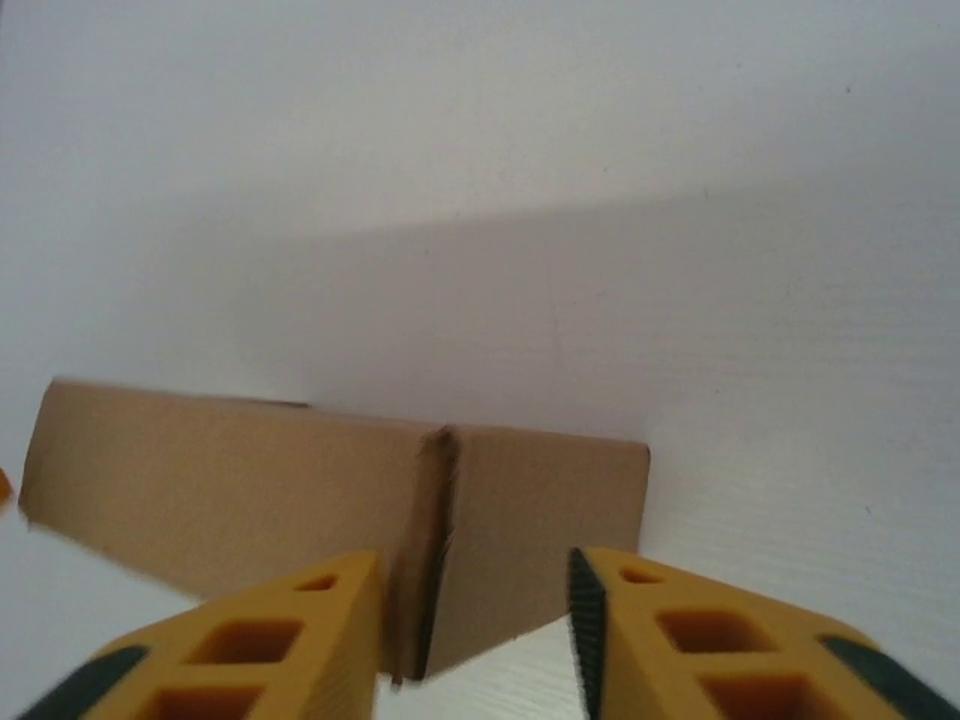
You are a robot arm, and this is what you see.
lateral correction for the paper box at (525, 525): Right by 0.7 centimetres
the paper box at (525, 525) depth from viewpoint: 11.2 centimetres
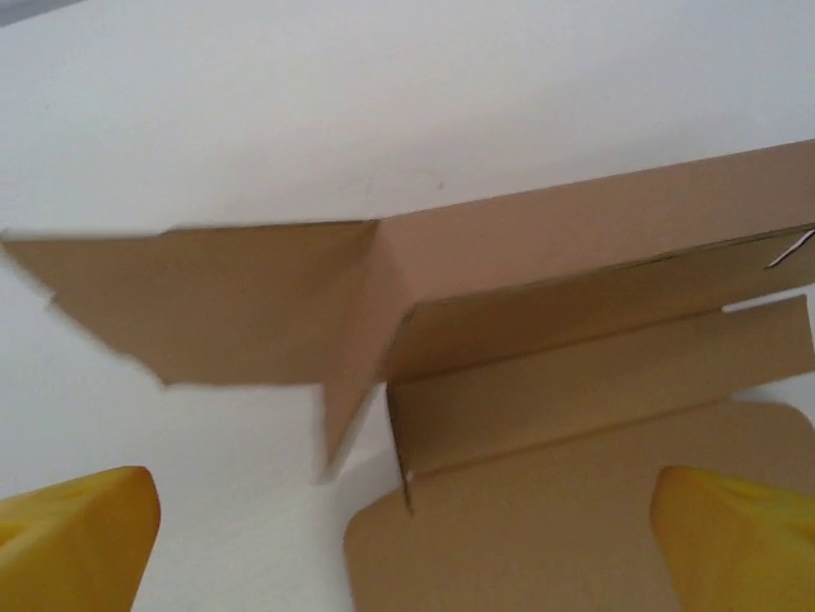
lateral correction for the paper box at (549, 383): Right by 6.2 centimetres
the paper box at (549, 383) depth from viewpoint: 22.5 centimetres
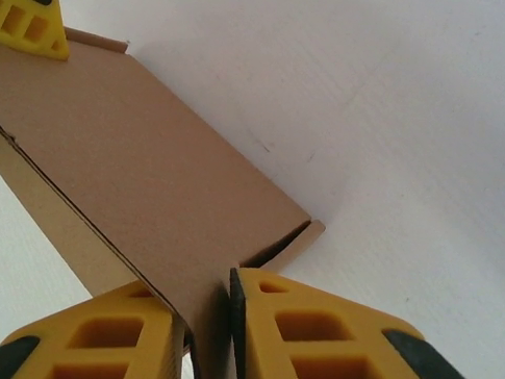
lateral correction for the box at (128, 158): Left by 2.7 centimetres
the box at (128, 158) depth from viewpoint: 12.5 centimetres
